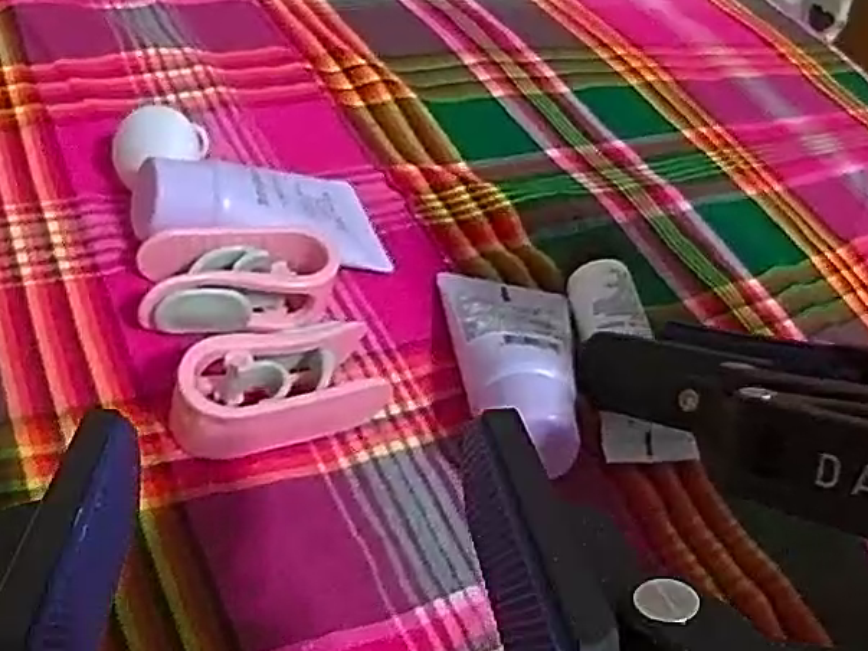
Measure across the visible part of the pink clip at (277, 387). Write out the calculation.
Real size ≈ 2.4 cm
Edges: (270, 335), (285, 445)
Apparent size = √((285 - 270)² + (445 - 335)²) = 111 px
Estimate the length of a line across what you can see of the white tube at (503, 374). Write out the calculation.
Real size ≈ 2.7 cm
Edges: (463, 384), (571, 358)
Apparent size = √((571 - 463)² + (384 - 358)²) = 111 px
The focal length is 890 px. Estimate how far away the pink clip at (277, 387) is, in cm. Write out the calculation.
Distance = focal length · real size / apparent size = 890 · 2.4 / 111 = 19.2 cm
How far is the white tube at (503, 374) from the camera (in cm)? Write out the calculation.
Distance = focal length · real size / apparent size = 890 · 2.7 / 111 = 21.6 cm
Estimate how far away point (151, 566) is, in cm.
16.4
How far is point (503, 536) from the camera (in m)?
0.095
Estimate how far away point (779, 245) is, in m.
0.295
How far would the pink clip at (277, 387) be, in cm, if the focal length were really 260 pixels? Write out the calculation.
Distance = focal length · real size / apparent size = 260 · 2.4 / 111 = 5.6 cm
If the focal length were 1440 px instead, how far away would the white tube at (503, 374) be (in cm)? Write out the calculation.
Distance = focal length · real size / apparent size = 1440 · 2.7 / 111 = 35.0 cm
